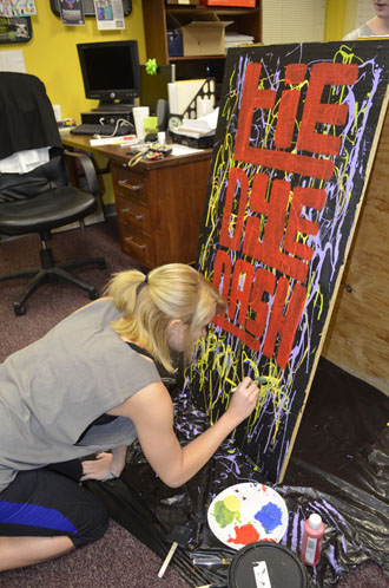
- the paint palette, width
Give it in feet. Tell me briefly.
- About 0.9 feet.
- Determine whether the computer monitor at (x=111, y=73) is wider than 0.6 feet. Answer yes or no.
- Yes
- Given the paint palette and the computer monitor at (x=111, y=73), return the one closer to the camera. Tell me briefly.
- It's the paint palette.
- Checking: how far is the keyboard from my camera right now in feet? Tell me briefly.
- Close to 12.0 feet.
